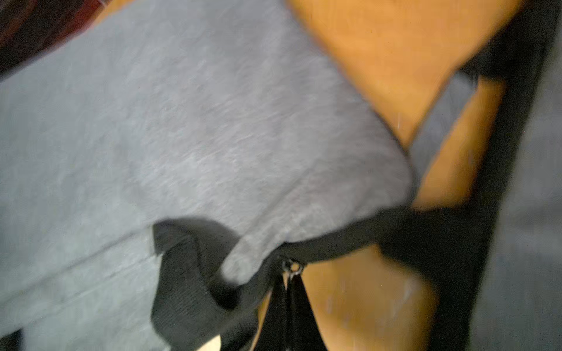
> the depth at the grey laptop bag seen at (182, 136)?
Its depth is about 0.132 metres.
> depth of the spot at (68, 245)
It's 0.132 metres away.
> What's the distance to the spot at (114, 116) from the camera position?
Depth: 0.152 metres.
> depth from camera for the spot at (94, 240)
The depth is 0.129 metres.
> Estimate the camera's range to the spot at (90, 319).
Around 0.117 metres.
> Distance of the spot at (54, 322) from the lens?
It's 0.119 metres away.
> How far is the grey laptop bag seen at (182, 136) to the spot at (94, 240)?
approx 0.085 metres
